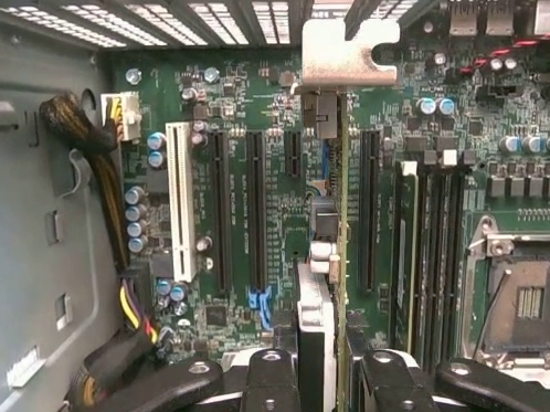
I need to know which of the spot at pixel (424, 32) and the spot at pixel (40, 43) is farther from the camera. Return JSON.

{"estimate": "spot at pixel (424, 32)"}

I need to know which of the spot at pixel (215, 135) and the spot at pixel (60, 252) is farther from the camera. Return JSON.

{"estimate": "spot at pixel (215, 135)"}

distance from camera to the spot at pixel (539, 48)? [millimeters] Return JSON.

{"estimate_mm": 212}

